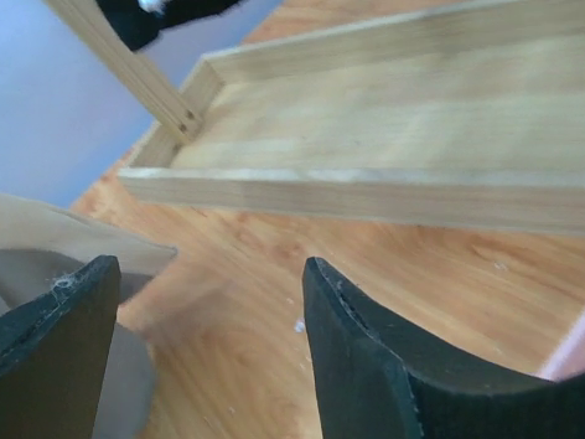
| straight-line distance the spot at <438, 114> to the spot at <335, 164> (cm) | 11 |
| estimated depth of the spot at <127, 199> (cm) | 71 |
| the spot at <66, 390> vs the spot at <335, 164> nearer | spot at <66, 390> |
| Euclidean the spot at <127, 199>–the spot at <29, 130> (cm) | 19 |
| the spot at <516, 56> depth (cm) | 52 |
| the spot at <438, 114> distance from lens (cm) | 53 |
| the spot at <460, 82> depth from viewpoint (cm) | 54 |
